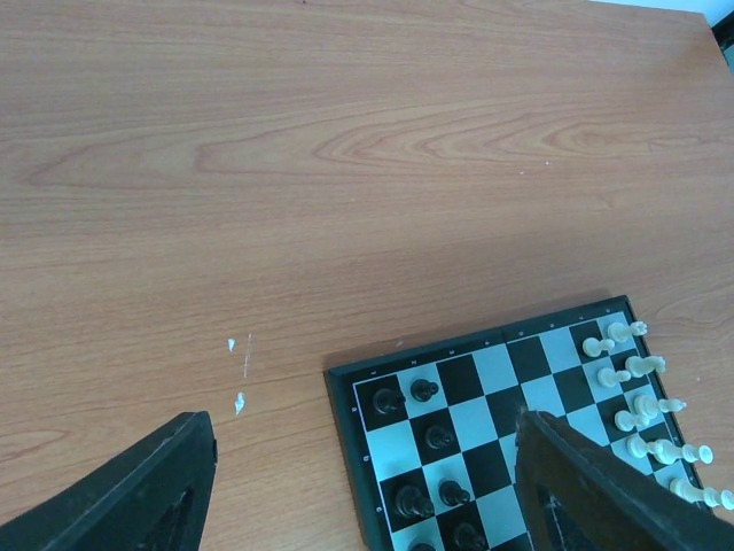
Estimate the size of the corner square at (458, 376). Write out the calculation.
Physical size ≈ 2.9 cm
Edge pixels: (454, 359), (465, 399)
Size in the image = sqrt((465 - 454)^2 + (399 - 359)^2) = 41 px
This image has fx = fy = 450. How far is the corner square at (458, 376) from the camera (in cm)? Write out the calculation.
Distance from the camera = focal length * physical size / size in the image = 450 * 2.9 / 41 = 31.8 cm
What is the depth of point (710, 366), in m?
0.43
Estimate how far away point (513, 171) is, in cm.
42.3
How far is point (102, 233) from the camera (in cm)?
29.7
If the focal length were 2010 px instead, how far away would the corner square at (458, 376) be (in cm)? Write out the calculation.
Distance from the camera = focal length * physical size / size in the image = 2010 * 2.9 / 41 = 142.2 cm
